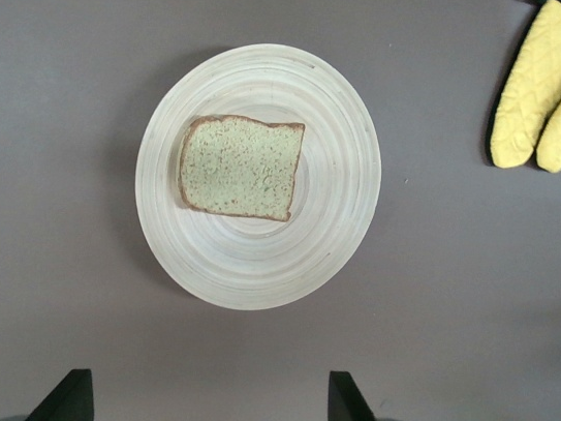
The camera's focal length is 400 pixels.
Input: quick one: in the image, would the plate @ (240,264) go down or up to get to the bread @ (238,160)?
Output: Up.
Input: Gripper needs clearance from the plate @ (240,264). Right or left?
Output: Left.
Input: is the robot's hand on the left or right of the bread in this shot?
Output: Left.
